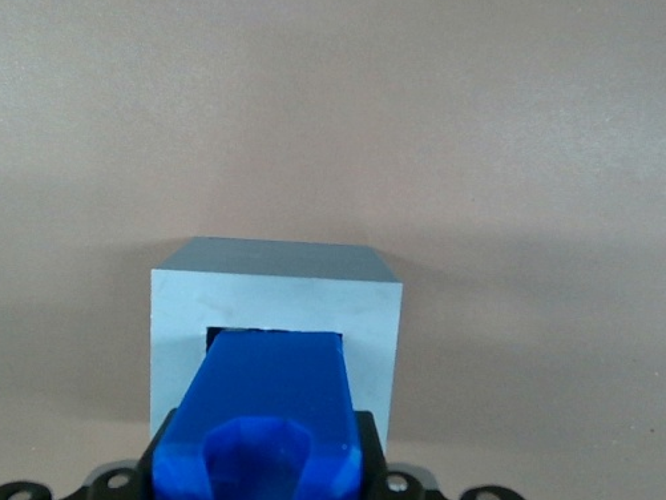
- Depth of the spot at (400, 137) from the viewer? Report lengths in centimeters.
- 25.3 cm.
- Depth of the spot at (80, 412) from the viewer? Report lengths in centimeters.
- 26.4 cm.
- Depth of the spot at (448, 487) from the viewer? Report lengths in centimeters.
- 28.9 cm.
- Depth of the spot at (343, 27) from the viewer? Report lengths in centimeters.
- 24.2 cm.
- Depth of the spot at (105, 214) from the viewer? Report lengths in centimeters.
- 24.8 cm.
